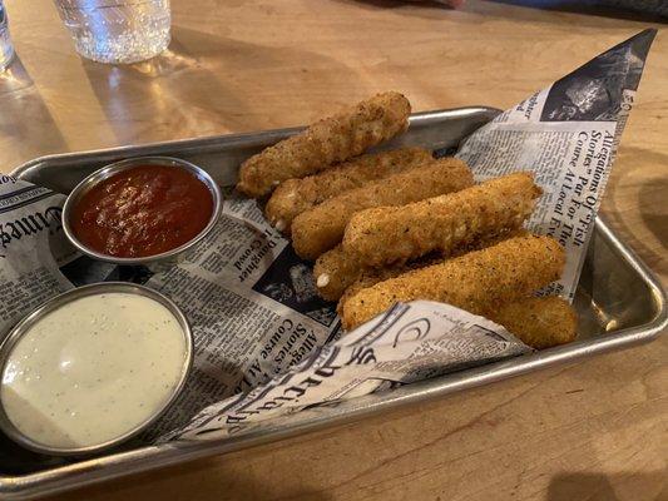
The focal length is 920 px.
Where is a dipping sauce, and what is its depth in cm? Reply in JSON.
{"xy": [142, 212], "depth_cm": 38.1}
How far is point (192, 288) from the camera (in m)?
0.376
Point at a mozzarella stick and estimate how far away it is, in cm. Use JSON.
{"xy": [466, 281], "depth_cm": 34.1}
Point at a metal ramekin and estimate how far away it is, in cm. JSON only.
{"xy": [127, 167], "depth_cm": 39.4}
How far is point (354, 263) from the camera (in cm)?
36.6
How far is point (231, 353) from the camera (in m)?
0.354
